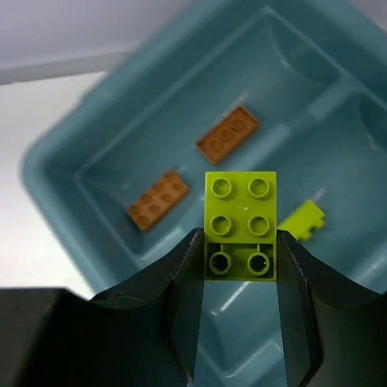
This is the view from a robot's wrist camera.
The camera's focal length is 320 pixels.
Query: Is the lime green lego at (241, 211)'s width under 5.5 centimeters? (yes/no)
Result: Yes
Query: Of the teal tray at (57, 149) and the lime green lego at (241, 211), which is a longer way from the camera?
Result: teal tray
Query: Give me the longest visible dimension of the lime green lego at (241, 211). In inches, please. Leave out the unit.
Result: 2
